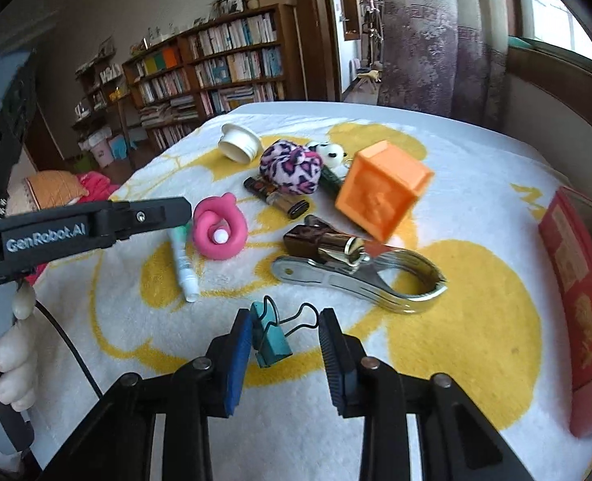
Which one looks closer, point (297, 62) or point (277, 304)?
point (277, 304)

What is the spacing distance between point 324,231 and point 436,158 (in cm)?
24.1

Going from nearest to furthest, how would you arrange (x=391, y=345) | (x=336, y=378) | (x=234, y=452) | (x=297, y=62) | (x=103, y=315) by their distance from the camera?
(x=336, y=378) < (x=234, y=452) < (x=391, y=345) < (x=103, y=315) < (x=297, y=62)

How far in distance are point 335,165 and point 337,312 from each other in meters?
0.18

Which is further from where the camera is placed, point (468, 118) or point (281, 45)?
point (281, 45)

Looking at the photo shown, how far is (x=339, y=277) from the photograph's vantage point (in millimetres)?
156

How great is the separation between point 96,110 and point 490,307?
10.603 feet

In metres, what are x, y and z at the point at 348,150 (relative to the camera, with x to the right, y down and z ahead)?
(0.071, -0.120, 0.313)

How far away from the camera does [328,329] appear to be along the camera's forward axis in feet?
0.31

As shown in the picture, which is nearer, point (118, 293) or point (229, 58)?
point (118, 293)

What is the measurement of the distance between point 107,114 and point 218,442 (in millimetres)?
3478

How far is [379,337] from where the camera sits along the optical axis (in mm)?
136

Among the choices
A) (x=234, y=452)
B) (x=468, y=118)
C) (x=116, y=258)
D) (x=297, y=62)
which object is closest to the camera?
(x=234, y=452)

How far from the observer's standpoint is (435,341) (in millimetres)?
128

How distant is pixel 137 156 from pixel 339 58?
7.986ft

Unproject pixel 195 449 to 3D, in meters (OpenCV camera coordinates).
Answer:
(-0.023, 0.050, 0.040)

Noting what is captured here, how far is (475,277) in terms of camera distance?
157 millimetres

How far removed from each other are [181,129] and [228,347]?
230.5 centimetres

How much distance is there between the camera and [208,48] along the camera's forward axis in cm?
130.7

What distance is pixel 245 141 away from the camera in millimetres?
279

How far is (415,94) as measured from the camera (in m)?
0.60

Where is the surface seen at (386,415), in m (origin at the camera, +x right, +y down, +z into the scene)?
(0.024, 0.044, 0.048)

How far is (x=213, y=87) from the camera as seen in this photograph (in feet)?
4.99
